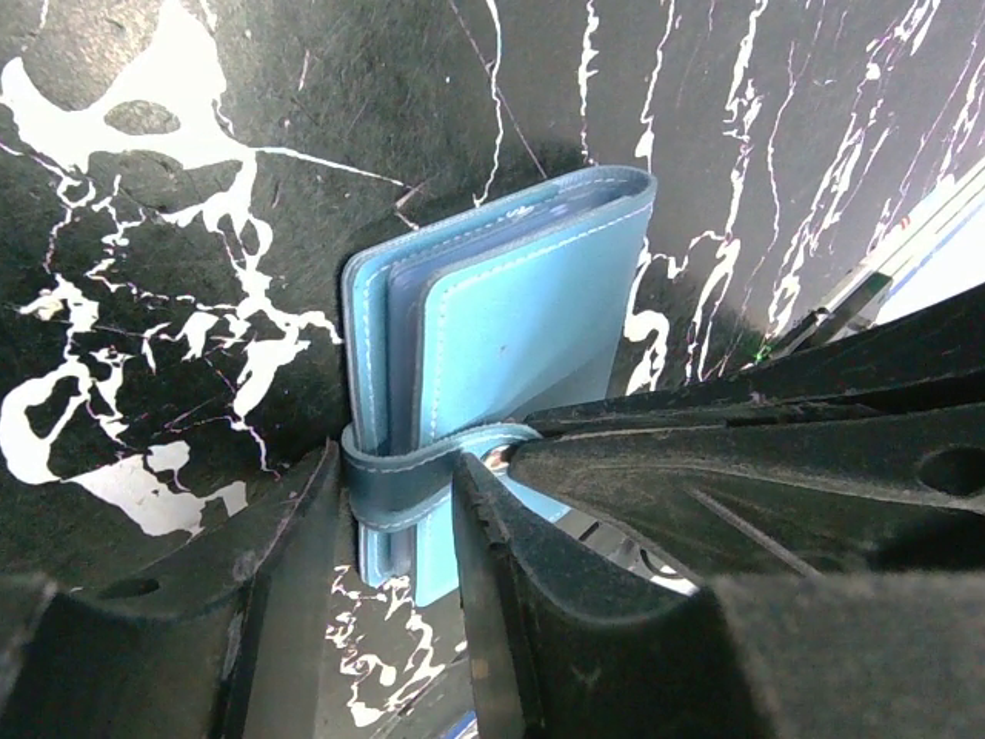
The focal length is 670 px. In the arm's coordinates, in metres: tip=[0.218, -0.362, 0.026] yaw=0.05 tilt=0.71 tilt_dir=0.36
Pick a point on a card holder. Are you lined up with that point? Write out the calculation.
Card holder: pixel (482, 299)
Spot straight below the gripper: (389, 455)
Gap right in the picture ≈ 0.016 m
Gap up in the picture ≈ 0.038 m
Picture right, in the arm's axes = (cos(yaw), sin(yaw)) = (cos(0.05), sin(0.05)) = (0.999, 0.050)
Picture up, in the arm's axes = (-sin(yaw), cos(yaw)) = (-0.050, 0.999)
Move = gap right × picture right + gap up × picture up = 0.016 × (0.999, 0.050) + 0.038 × (-0.050, 0.999) = (0.014, 0.039) m
Goal = tip + move = (0.218, -0.362) + (0.014, 0.039) = (0.232, -0.323) m
Distance to move = √(0.014² + 0.039²) = 0.041 m
Lined up (within 0.02 m)? 0.041 ≥ 0.02, so no
